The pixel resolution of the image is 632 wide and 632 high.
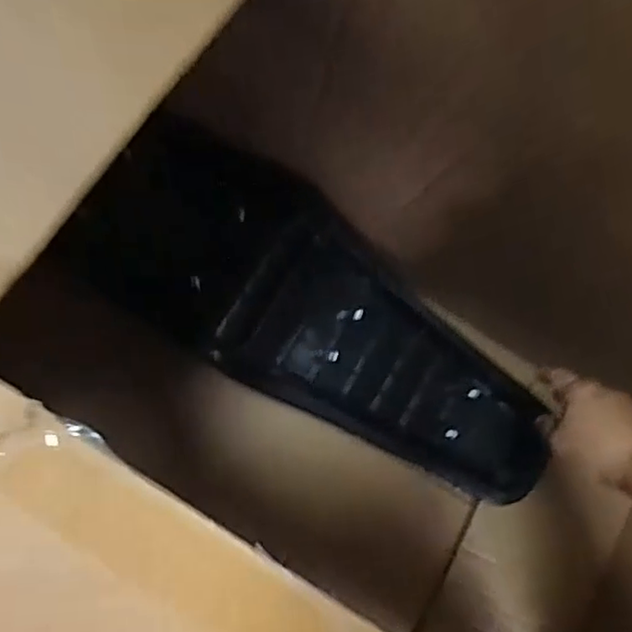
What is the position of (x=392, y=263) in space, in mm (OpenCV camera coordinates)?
(81, -55, 663)

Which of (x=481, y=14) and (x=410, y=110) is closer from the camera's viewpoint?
(x=481, y=14)

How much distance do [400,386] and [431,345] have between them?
2.25 inches

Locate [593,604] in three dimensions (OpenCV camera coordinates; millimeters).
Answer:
(331, 345, 749)

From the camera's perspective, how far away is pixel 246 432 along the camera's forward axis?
29.86 inches

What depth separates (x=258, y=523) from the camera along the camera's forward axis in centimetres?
74.8

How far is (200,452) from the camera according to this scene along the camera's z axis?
72.7 cm

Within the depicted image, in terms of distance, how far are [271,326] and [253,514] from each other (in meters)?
0.252

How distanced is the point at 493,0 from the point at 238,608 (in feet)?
0.896

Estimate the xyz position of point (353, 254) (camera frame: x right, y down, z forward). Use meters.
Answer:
(0.039, -0.065, 0.658)

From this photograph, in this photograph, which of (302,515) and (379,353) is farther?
(302,515)

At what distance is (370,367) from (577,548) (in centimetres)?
35.3

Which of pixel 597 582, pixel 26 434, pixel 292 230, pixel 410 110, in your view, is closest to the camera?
pixel 26 434

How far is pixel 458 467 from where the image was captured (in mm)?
697

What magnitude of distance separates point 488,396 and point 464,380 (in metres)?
0.031

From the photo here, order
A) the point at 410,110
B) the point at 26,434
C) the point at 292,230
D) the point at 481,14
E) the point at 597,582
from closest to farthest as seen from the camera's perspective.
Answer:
the point at 26,434, the point at 481,14, the point at 410,110, the point at 292,230, the point at 597,582

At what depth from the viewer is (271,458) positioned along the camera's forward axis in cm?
76.6

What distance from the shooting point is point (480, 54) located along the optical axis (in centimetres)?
31.2

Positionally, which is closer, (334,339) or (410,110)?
(410,110)

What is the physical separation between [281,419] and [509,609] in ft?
1.161

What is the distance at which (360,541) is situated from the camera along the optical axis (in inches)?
30.48

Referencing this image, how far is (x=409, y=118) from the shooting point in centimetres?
41.6

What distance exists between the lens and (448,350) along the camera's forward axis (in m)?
0.697
